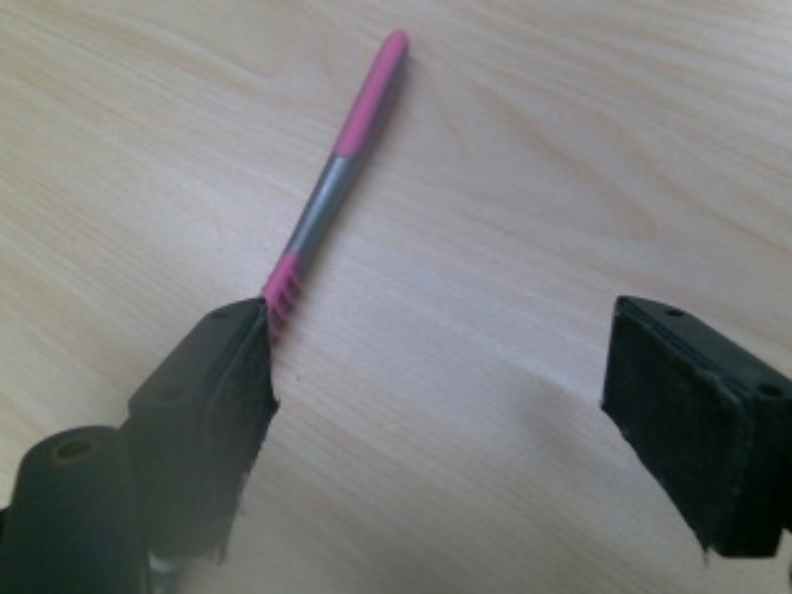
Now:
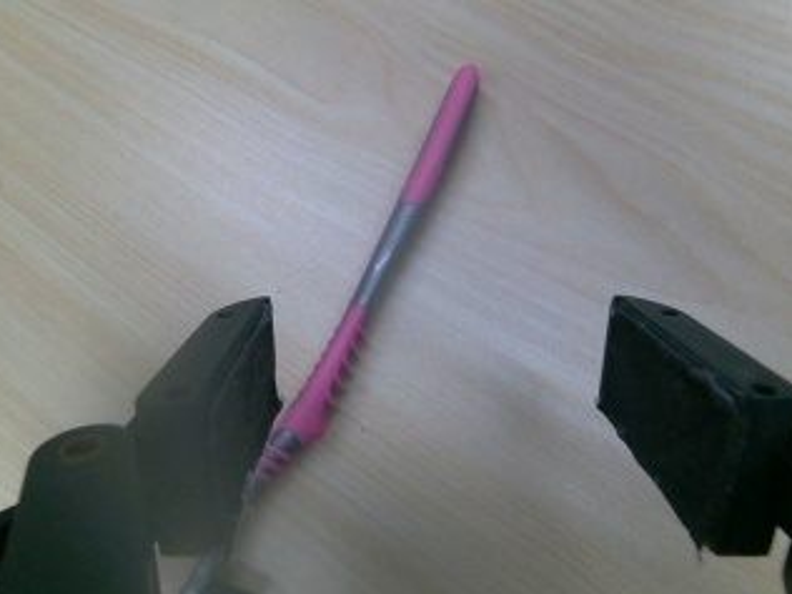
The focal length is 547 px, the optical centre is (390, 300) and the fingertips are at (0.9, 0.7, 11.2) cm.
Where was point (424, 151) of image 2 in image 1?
[355, 109]
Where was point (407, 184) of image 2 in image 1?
[339, 138]
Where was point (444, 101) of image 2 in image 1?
[374, 64]
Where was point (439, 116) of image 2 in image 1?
[369, 77]
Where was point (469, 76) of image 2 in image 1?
[398, 41]
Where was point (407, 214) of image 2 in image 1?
[338, 165]
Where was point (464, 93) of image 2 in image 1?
[393, 56]
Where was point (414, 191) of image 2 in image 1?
[346, 144]
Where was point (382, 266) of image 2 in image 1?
[314, 216]
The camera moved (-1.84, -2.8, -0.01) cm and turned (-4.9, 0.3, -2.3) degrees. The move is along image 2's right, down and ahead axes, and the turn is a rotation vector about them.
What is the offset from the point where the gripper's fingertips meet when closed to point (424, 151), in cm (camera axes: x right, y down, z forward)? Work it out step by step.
In image 1: (355, 109)
Lens distortion: small
Without the rotation = (355, 109) rotated by (4.9, -0.3, 2.3) degrees = (360, 53)
Disparity in y = 53 - 151 = -98 px
Pixels from centre = 53 - 300 = -247 px
Depth = (focal length * move down - pixels from centre * move ahead) / disparity = (547 * (-2.8) - (-247) * (-0.01)) / (-98) = (-1531.6 - 2.47) / (-98) = -1534.07 / (-98) = 15.7 cm
Right of the camera = (x - centre x) * depth / focal length = (424 - 390) * 15.7 / 547 = 1.0 cm
Down from the camera = (y - centre y) * depth / focal length = (151 - 300) * 15.7 / 547 = -4.3 cm
From the fingertips = (right, down, depth) - fingertips = (1.0, -4.3, 15.7) - (0.9, 0.7, 11.2) = (0.1, -5.0, 4.5) cm
Between the fingers? no
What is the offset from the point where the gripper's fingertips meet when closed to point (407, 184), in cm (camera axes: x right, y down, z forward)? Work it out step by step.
In image 1: (339, 138)
Lens distortion: small
Without the rotation = (339, 138) rotated by (4.9, -0.3, 2.3) degrees = (342, 84)
Disparity in y = 84 - 184 = -100 px
Pixels from centre = 84 - 300 = -216 px
Depth = (focal length * move down - pixels from centre * move ahead) / disparity = (547 * (-2.8) - (-216) * (-0.01)) / (-100) = (-1531.6 - 2.16) / (-100) = -1533.76 / (-100) = 15.3 cm
Right of the camera = (x - centre x) * depth / focal length = (407 - 390) * 15.3 / 547 = 0.5 cm
Down from the camera = (y - centre y) * depth / focal length = (184 - 300) * 15.3 / 547 = -3.2 cm
From the fingertips = (right, down, depth) - fingertips = (0.5, -3.2, 15.3) - (0.9, 0.7, 11.2) = (-0.4, -3.9, 4.1) cm
Between the fingers? no
